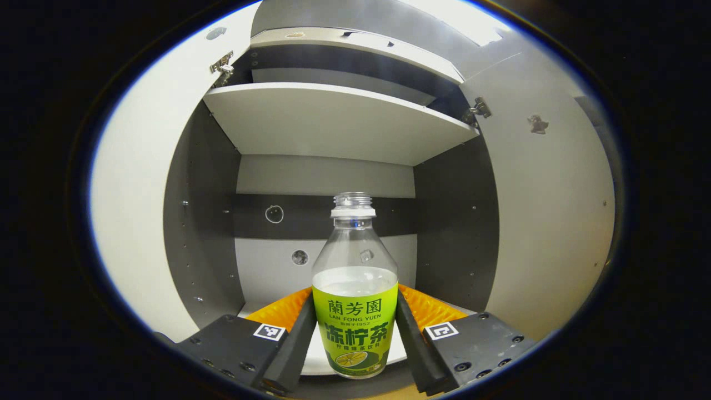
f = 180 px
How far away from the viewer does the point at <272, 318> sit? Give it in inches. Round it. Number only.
3
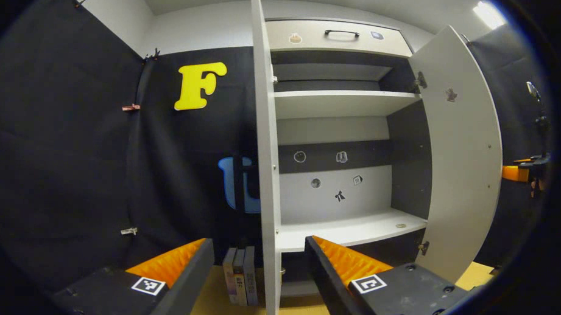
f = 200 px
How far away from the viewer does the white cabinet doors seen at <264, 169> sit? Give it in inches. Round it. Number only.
8
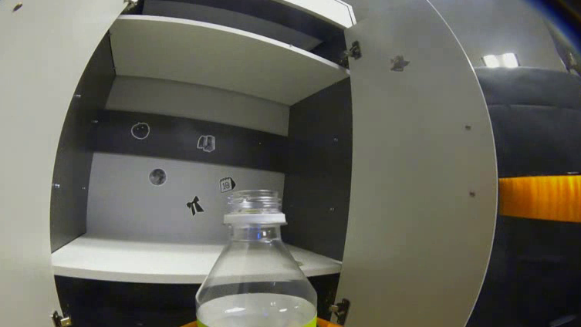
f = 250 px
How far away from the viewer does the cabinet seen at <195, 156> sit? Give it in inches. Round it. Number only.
22
